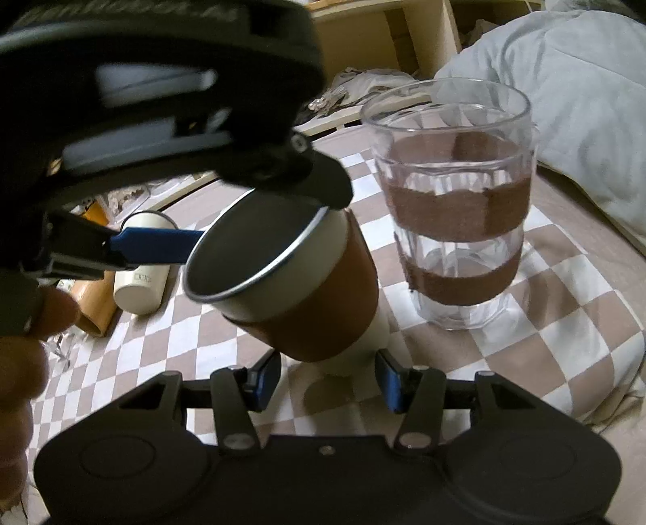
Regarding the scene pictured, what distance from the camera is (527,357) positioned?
0.481 feet

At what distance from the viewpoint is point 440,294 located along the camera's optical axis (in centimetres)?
15.4

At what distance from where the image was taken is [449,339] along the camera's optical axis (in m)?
0.17

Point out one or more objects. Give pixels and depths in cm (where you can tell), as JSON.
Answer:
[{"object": "clear glass", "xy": [454, 210]}, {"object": "checkered cloth", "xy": [537, 347], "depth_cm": 14.7}, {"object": "cup", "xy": [301, 283], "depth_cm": 9.4}]

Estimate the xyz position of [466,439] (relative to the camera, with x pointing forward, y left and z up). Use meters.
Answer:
(0.053, -0.029, -0.034)

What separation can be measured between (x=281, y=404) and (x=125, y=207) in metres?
0.84

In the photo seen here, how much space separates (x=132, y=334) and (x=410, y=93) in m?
0.34

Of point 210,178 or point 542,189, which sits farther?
point 210,178

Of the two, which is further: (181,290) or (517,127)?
(181,290)

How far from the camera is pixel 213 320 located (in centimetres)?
25.4

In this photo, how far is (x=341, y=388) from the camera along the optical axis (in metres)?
0.18

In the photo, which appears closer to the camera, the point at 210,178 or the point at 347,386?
the point at 347,386

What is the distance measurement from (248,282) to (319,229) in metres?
0.03

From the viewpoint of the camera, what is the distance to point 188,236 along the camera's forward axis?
141 mm

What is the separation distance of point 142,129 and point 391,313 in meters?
0.18

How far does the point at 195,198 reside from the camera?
0.60 m

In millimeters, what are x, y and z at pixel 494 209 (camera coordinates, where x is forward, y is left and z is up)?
(106, -67, 29)

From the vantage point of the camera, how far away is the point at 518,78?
322 mm
